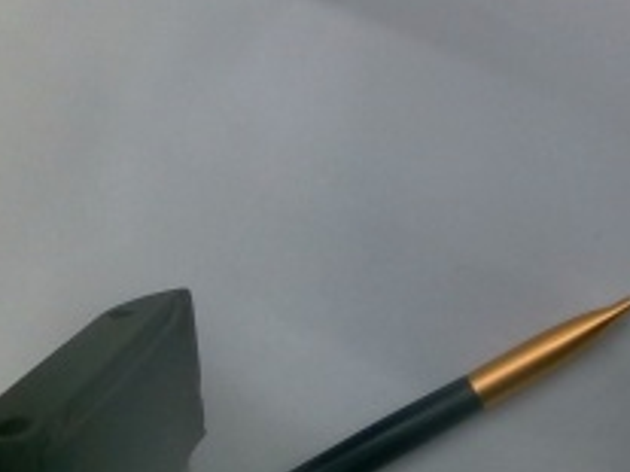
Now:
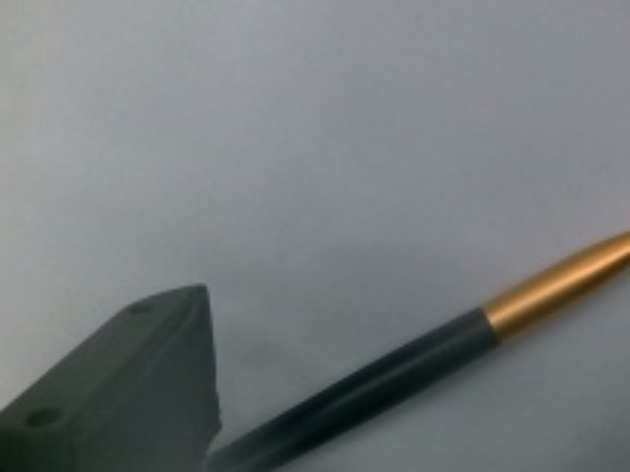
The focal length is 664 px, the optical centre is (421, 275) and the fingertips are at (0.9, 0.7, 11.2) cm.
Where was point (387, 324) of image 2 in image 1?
[363, 401]
